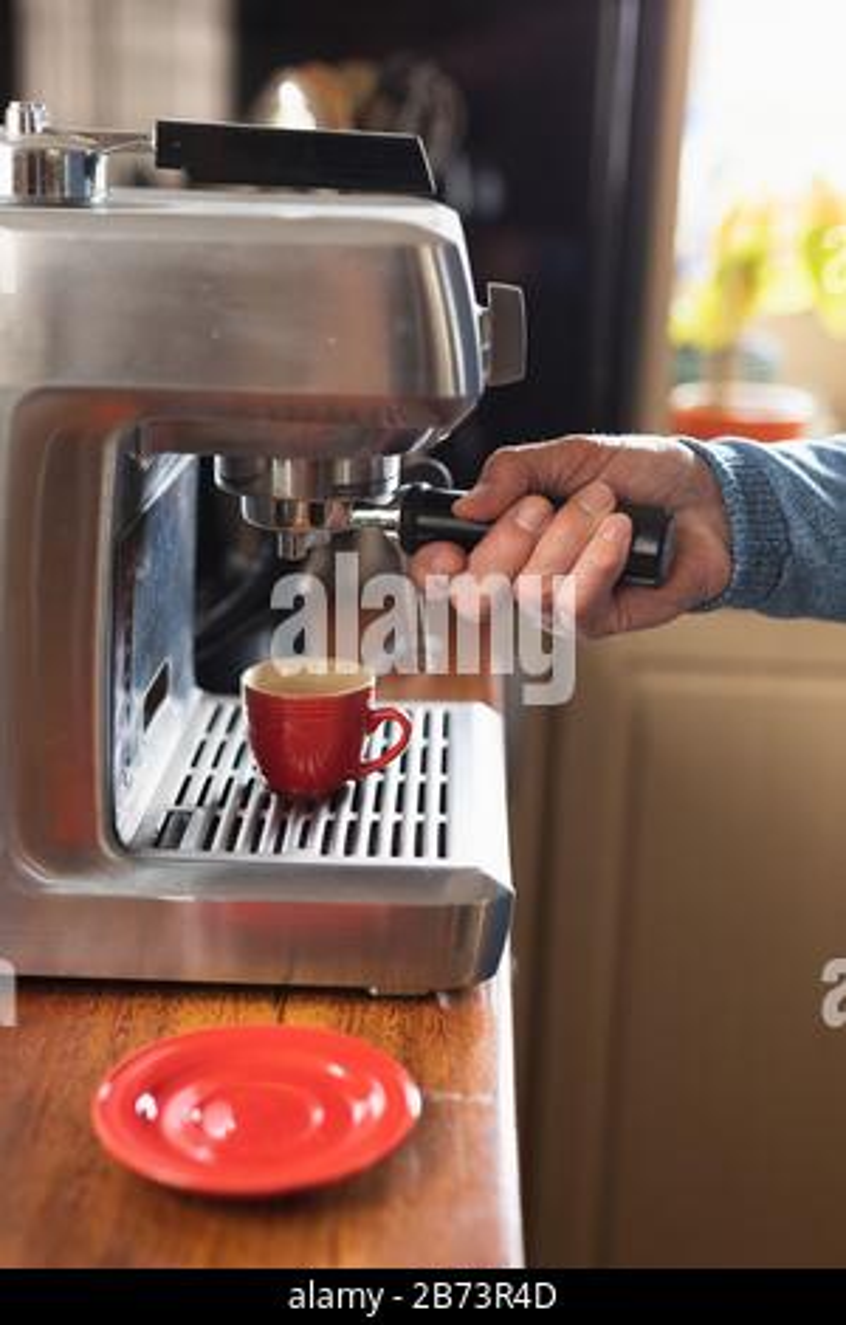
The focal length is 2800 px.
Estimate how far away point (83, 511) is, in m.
1.29
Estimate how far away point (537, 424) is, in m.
2.12
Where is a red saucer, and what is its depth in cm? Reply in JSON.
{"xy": [255, 1109], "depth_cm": 121.2}
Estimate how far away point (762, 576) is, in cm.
155.6
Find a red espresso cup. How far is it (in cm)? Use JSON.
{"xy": [314, 723], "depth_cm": 141.6}
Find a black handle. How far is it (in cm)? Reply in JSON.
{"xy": [294, 156], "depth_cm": 132.6}
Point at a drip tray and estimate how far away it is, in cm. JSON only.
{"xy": [331, 827], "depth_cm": 140.3}
